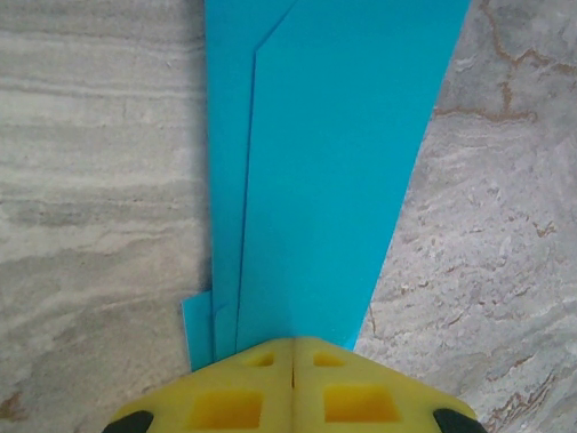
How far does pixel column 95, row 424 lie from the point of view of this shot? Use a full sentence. The z-distance from the camera to pixel column 95, row 424 is 3.0 inches.
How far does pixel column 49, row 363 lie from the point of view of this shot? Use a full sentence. The z-distance from the camera to pixel column 49, row 363 is 2.7 inches.
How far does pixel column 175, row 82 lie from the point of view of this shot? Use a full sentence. The z-distance from the camera to pixel column 175, row 82 is 2.7 inches.
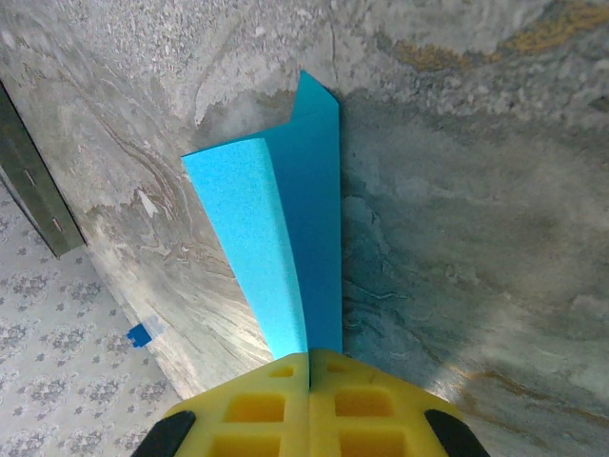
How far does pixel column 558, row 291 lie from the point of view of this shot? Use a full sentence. The z-distance from the camera to pixel column 558, row 291 is 2.6 inches.
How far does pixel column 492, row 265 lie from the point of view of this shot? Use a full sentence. The z-distance from the camera to pixel column 492, row 265 is 2.8 inches.
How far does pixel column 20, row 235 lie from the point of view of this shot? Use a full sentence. The z-distance from the camera to pixel column 20, row 235 is 24.9 inches.
